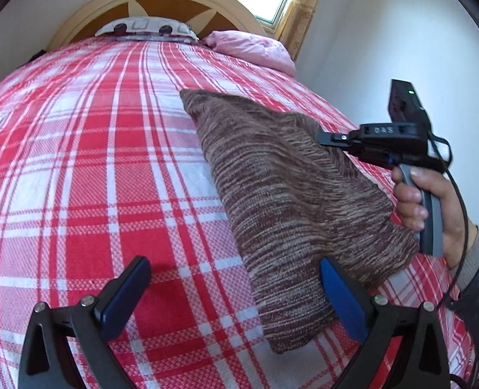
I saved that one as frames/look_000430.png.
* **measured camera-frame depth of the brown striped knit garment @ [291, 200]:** 5.3 inches.
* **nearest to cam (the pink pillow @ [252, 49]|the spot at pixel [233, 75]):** The spot at pixel [233, 75].
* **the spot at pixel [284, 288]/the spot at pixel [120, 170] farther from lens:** The spot at pixel [120, 170].
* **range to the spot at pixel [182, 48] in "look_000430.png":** 29.9 inches.
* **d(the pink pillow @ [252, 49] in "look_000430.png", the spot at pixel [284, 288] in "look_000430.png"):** 51.0 inches.
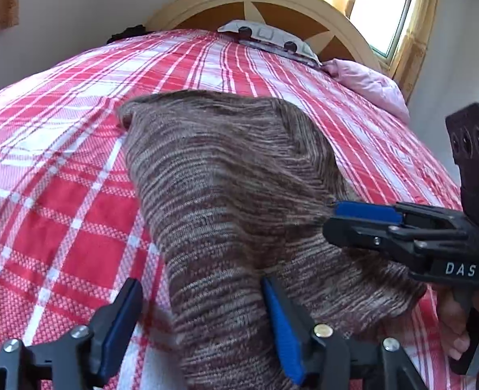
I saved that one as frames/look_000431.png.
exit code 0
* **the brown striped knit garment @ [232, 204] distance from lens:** 4.7 inches.
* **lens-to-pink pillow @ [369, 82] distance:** 49.7 inches.
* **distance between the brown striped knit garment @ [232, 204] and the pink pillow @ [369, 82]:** 61.9 inches.
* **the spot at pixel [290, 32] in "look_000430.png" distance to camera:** 51.0 inches.
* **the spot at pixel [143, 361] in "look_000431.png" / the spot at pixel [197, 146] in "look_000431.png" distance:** 4.5 inches.
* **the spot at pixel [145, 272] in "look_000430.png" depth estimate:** 3.9 inches.
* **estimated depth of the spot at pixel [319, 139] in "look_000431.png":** 9.2 inches.
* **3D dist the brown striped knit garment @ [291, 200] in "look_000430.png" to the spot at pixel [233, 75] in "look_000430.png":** 21.6 inches.
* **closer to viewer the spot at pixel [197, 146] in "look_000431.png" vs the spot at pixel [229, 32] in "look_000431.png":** The spot at pixel [197, 146] in "look_000431.png".
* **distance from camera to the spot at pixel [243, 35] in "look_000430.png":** 39.7 inches.
